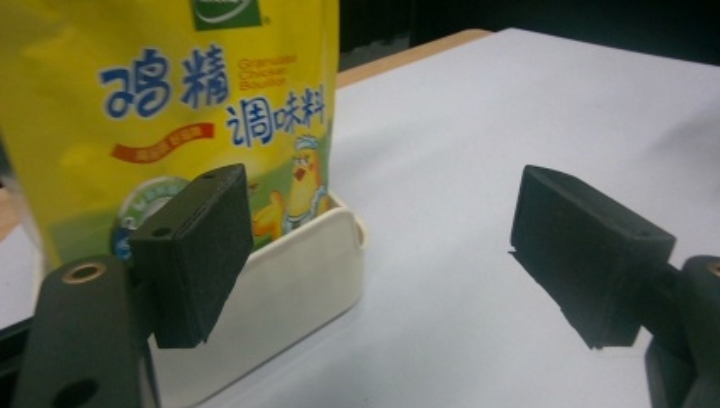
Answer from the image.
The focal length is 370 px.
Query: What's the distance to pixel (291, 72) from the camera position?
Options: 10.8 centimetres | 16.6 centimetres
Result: 16.6 centimetres
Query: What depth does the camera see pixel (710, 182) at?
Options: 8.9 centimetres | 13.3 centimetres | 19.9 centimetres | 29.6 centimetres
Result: 29.6 centimetres
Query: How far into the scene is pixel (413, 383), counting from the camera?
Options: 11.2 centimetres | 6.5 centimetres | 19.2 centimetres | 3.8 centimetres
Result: 19.2 centimetres
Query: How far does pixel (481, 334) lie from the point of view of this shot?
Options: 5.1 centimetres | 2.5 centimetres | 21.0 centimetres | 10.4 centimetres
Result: 21.0 centimetres
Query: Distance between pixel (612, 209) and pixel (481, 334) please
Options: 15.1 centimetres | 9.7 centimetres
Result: 15.1 centimetres
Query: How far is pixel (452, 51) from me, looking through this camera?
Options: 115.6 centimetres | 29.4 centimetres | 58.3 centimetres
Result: 58.3 centimetres
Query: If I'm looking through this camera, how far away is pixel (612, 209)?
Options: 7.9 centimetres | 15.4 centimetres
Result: 7.9 centimetres
